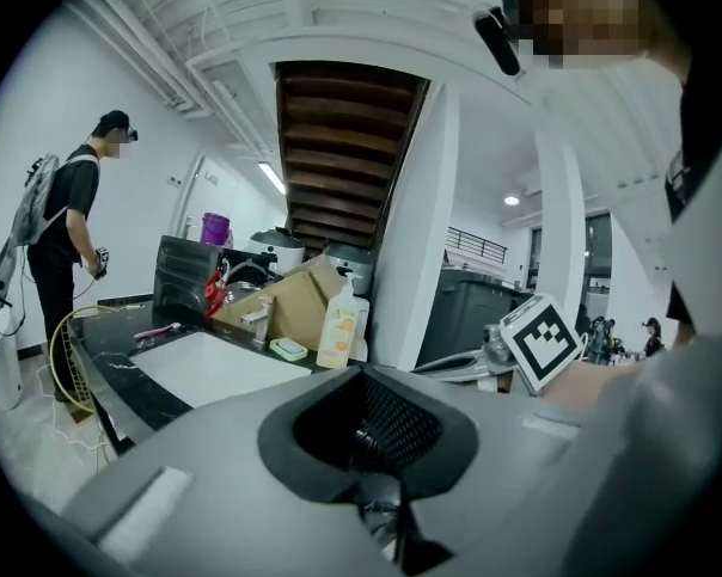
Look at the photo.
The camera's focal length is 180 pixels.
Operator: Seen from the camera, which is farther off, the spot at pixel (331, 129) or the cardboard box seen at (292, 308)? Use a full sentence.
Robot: Checking the spot at pixel (331, 129) against the cardboard box seen at (292, 308), the farther from the camera turns out to be the spot at pixel (331, 129).
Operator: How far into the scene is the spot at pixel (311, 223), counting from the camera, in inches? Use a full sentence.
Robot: The z-distance from the camera to the spot at pixel (311, 223) is 101.3 inches.
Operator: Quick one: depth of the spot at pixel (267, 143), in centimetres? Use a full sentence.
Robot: Measured from the camera, the spot at pixel (267, 143) is 193.0 centimetres away.
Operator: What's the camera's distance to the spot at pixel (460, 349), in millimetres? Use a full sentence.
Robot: The camera sees the spot at pixel (460, 349) at a depth of 957 millimetres.
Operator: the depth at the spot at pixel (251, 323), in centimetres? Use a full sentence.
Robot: The z-distance from the camera to the spot at pixel (251, 323) is 49.3 centimetres.
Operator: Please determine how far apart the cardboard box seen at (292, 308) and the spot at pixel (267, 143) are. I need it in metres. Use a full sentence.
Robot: Taking depth into account, the cardboard box seen at (292, 308) and the spot at pixel (267, 143) are 2.673 metres apart.
